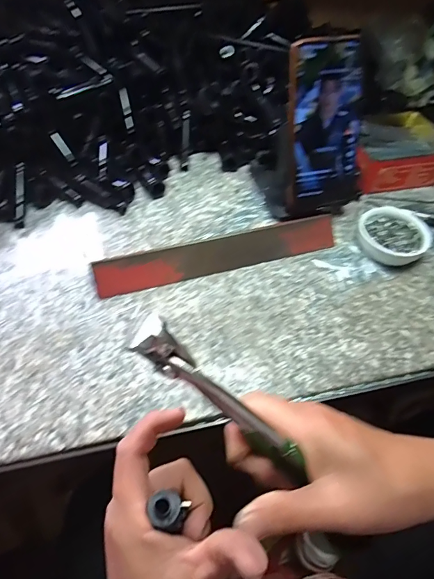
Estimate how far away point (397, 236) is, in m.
0.43
